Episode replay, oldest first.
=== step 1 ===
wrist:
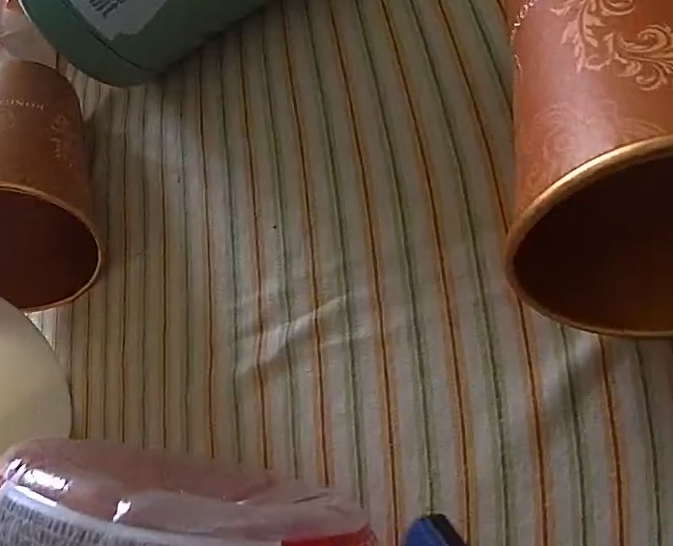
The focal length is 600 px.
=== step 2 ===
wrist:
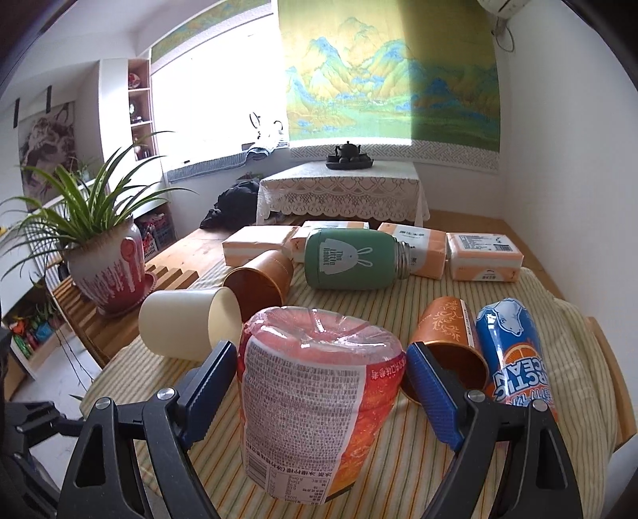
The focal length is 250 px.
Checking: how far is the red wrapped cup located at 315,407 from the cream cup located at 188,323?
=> 157 mm.
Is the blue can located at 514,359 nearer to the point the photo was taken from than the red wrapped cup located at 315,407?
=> No.
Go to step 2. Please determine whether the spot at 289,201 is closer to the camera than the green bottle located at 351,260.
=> No.
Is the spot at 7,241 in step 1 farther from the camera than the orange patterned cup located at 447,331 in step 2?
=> Yes.
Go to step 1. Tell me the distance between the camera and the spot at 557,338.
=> 139 mm.
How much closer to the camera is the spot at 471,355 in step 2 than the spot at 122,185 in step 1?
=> 65 mm.
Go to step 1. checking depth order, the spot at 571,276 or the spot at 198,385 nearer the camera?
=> The spot at 571,276.
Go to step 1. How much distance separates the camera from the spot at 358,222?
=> 171 mm.
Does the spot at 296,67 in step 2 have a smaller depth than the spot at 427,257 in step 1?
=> No.
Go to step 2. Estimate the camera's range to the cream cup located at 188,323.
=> 191 mm.
